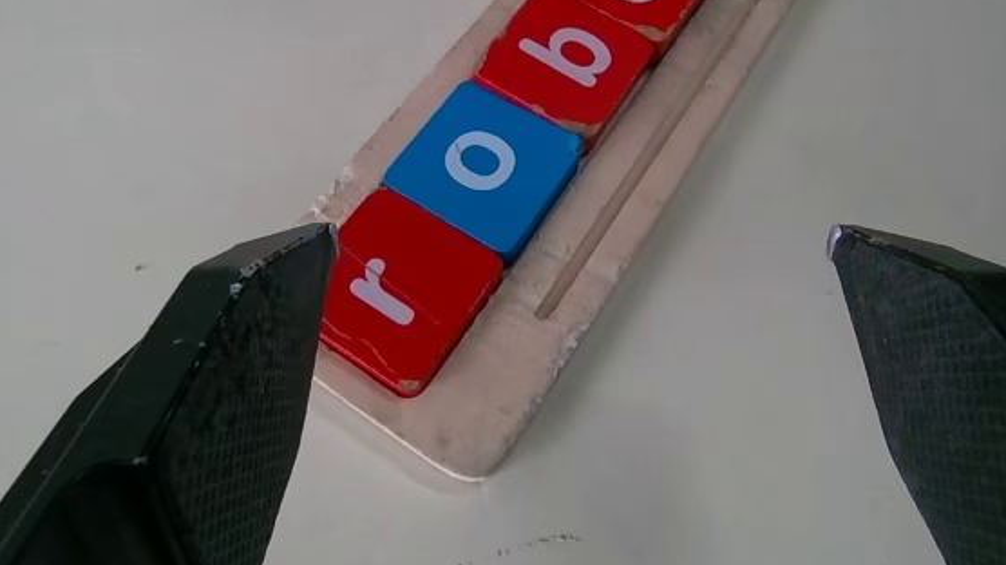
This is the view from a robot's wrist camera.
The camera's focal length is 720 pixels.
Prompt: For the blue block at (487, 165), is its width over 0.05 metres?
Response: no

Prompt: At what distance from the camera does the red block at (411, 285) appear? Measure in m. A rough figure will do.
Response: approximately 0.14 metres

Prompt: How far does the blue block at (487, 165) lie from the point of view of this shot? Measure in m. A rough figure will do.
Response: approximately 0.15 metres

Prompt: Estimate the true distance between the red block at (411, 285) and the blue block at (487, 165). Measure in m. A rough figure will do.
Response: approximately 0.03 metres

